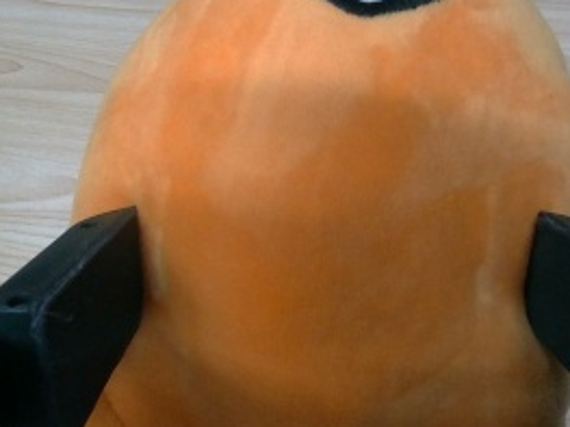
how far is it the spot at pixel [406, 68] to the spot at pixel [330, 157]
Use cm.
2.1 cm.
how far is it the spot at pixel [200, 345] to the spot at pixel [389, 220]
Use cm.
4.1 cm.
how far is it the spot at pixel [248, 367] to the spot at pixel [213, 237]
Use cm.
2.5 cm.
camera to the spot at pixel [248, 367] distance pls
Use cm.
8.5 cm.
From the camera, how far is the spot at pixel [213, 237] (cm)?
8.4 cm.
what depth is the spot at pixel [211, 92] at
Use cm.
8.5 cm.
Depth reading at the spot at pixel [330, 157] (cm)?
8.0 cm.
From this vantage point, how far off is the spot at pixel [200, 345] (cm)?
8.7 cm.
